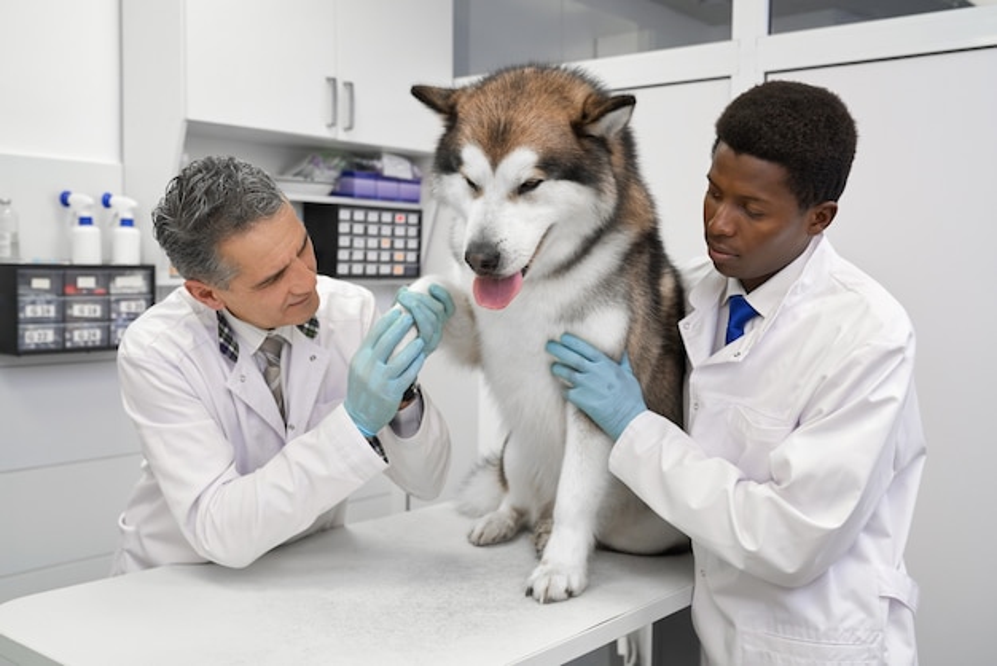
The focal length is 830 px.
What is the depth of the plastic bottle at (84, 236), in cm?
256.1
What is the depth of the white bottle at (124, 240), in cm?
261.1
